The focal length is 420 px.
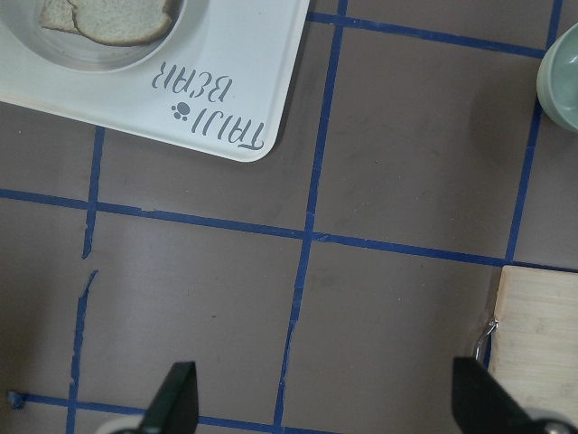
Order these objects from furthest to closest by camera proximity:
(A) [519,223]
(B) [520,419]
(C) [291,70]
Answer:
(A) [519,223] → (C) [291,70] → (B) [520,419]

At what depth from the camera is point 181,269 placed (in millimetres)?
481

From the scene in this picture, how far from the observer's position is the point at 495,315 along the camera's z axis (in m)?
0.488

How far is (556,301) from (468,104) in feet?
0.813

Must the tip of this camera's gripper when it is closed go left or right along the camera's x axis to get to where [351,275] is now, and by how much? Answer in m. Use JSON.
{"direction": "right", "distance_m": 0.059}

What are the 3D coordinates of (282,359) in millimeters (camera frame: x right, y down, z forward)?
(-10, 168, 496)

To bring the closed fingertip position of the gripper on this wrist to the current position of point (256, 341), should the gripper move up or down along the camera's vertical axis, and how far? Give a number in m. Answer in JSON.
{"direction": "down", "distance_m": 0.088}

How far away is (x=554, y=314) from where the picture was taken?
48.2 cm

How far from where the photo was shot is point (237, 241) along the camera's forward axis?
18.88 inches

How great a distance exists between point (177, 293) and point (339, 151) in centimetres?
24.6

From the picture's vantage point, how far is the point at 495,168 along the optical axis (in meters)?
0.477

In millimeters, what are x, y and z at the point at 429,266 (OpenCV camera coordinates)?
(161, 57, 488)

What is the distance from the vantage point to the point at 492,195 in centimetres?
48.0

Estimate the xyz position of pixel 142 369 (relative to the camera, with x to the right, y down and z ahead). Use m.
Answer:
(-0.174, 0.178, 0.492)

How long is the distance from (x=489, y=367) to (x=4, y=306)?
0.568 metres

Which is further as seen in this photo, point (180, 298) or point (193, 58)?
point (180, 298)

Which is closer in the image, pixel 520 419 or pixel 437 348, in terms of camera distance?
pixel 520 419

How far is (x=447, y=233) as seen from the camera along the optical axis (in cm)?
48.4

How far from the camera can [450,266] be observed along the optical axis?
488 mm

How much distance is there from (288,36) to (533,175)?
0.317 m

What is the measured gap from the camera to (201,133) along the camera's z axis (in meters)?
0.463

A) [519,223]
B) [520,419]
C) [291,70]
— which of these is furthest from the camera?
[519,223]

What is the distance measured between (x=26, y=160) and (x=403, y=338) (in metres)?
0.474

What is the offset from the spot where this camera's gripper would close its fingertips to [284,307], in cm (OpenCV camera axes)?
(-2.0, 4.8, 32.9)

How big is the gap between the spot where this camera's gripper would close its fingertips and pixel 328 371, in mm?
363

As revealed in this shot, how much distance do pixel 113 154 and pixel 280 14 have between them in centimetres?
23.8
